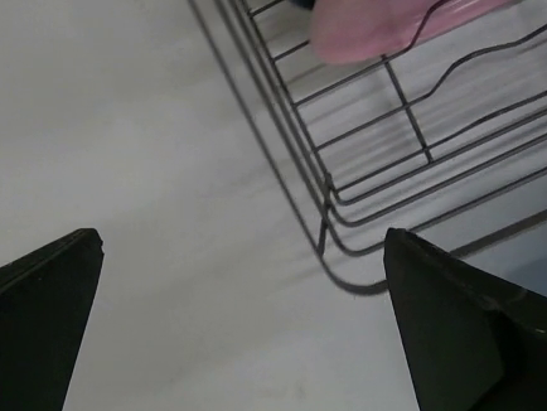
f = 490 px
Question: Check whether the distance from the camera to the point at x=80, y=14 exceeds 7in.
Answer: Yes.

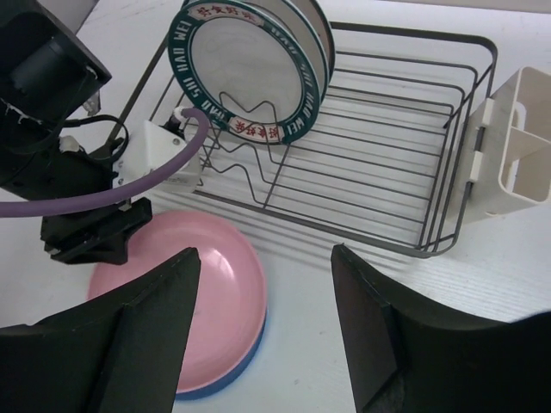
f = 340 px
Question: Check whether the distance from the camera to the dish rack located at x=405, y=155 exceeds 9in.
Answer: Yes.

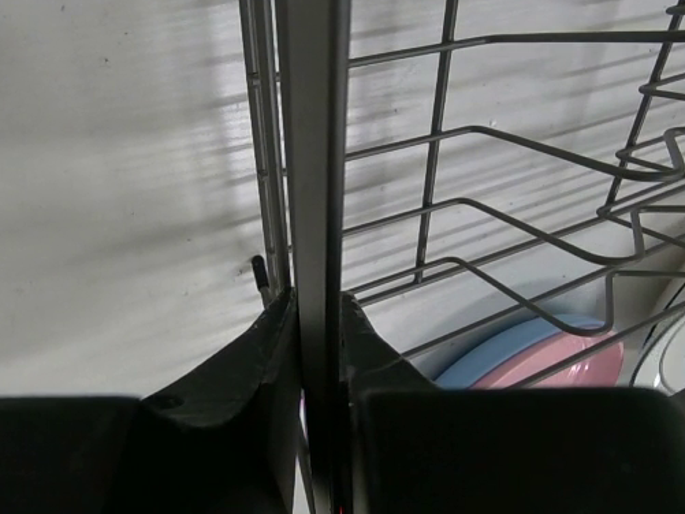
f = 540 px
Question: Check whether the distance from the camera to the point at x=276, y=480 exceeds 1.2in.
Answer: Yes.

